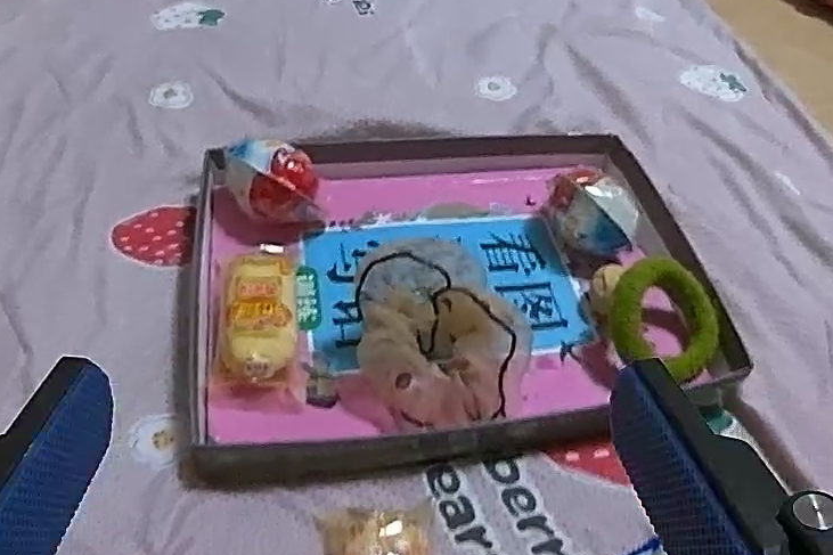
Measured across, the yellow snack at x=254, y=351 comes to four centimetres.
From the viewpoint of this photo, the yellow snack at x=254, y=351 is thirty-five centimetres away.
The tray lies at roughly thirty-one centimetres from the camera.
